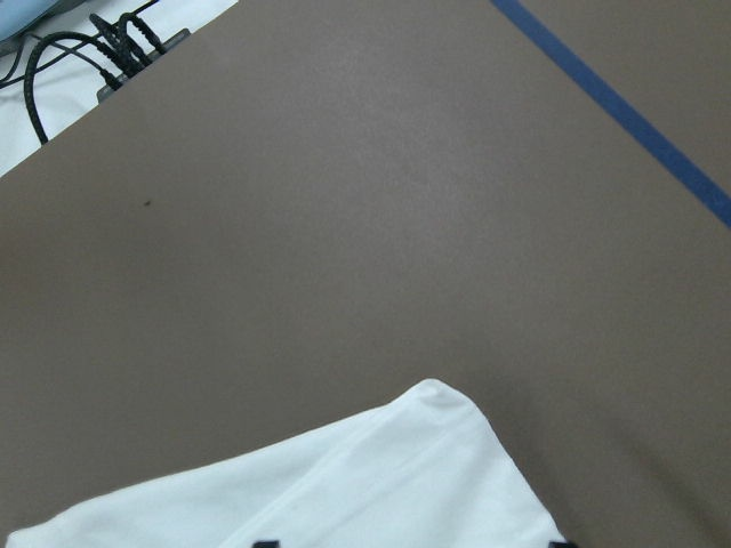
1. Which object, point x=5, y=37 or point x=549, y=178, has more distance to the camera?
Point x=5, y=37, it's more distant.
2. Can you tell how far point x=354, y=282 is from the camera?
I'd say 24.9 cm.
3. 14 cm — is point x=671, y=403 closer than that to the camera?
Nope
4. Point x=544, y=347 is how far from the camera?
22.1 cm, roughly.
